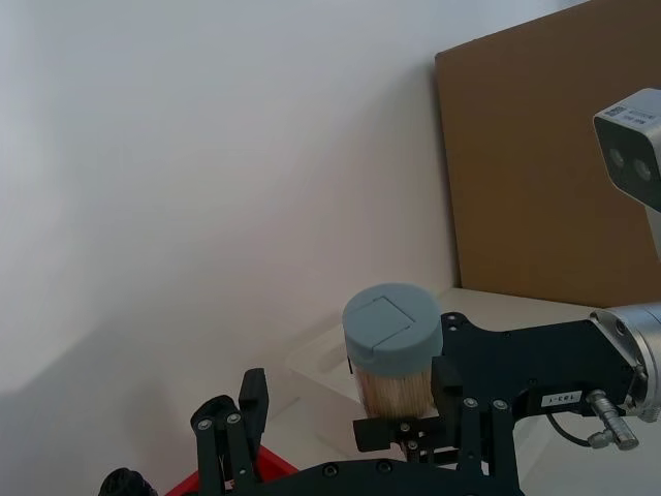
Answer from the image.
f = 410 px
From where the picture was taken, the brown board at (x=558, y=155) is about 730 mm away.
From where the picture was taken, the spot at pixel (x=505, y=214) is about 826 mm away.
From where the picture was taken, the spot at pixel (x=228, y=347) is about 570 mm away.
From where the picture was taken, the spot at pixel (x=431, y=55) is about 864 mm away.
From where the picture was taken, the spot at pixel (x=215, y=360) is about 557 mm away.
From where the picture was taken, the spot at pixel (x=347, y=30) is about 692 mm away.
